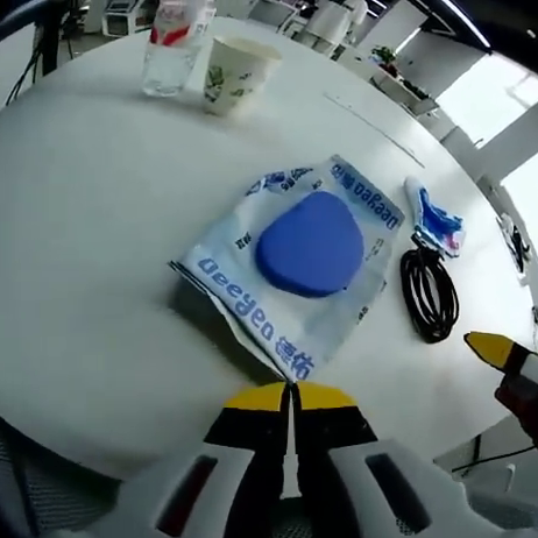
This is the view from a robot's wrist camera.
* **the large blue Deeyeo wipes pack located at (296, 332) breadth:** 5.0 inches
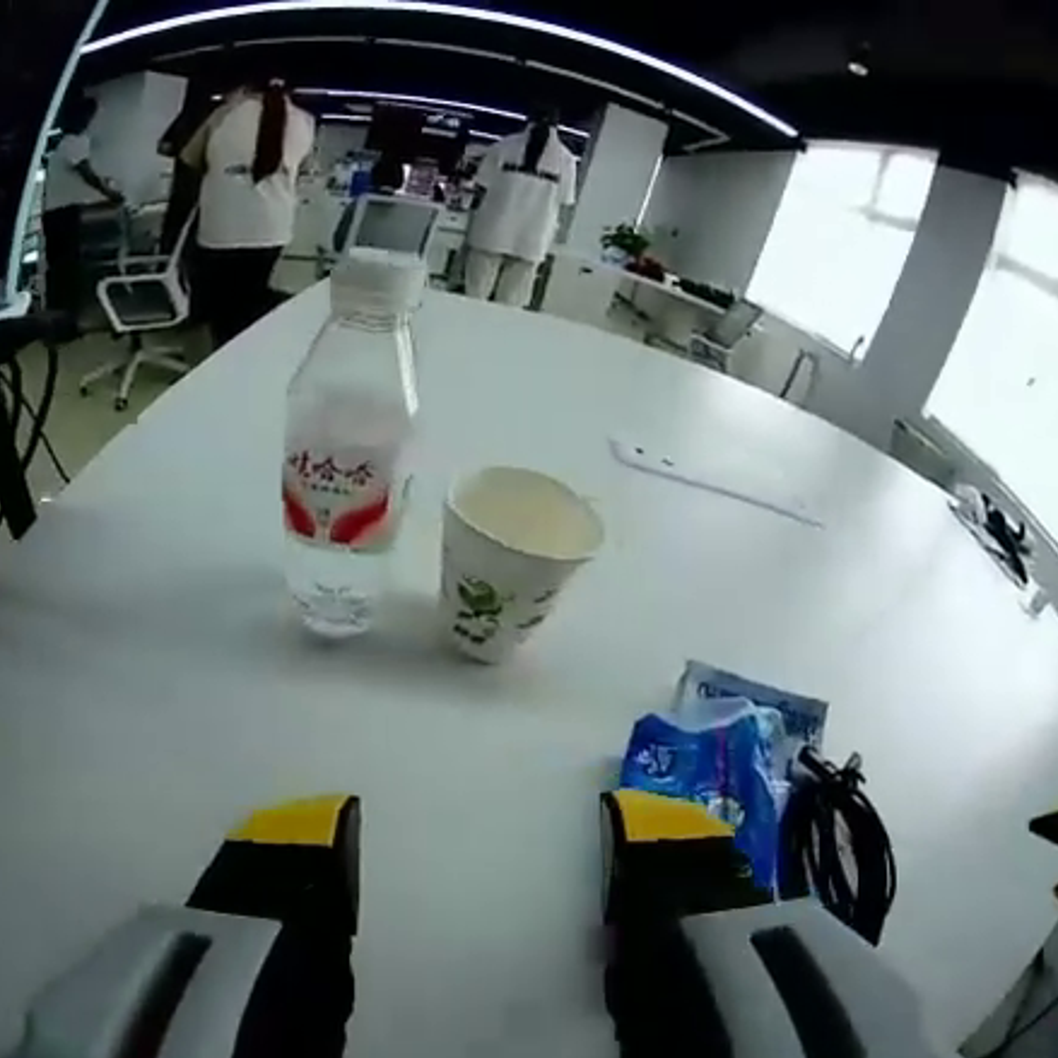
* **the cup located at (483, 608) breadth:** 2.3 inches
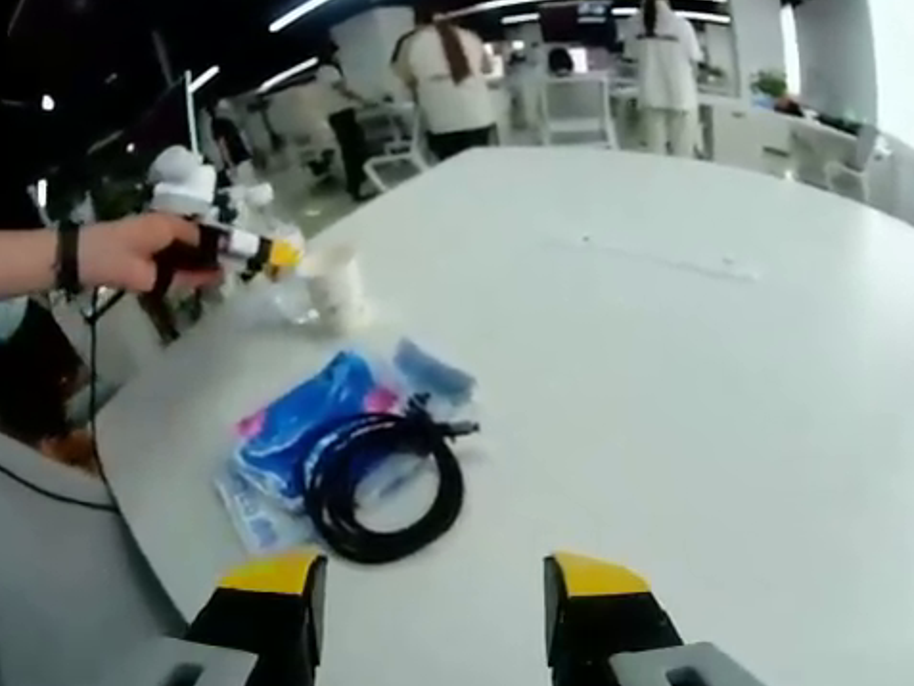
* **the paper cup located at (332, 278) breadth:** 2.2 inches
